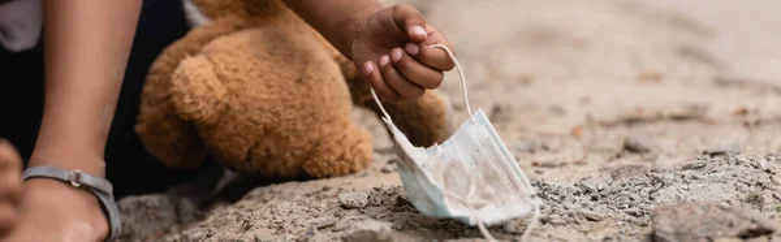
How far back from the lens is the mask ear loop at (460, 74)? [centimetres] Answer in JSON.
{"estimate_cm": 109.2}
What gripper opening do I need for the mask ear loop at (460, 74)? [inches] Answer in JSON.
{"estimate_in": 2.9}
